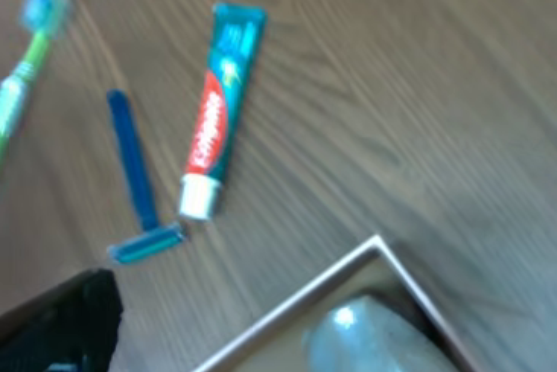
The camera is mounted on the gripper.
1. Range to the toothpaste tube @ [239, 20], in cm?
34.0
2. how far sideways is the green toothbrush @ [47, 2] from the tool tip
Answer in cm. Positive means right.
-21.9
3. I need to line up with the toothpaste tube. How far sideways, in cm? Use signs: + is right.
-7.5
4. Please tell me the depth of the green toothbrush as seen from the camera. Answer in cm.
35.7
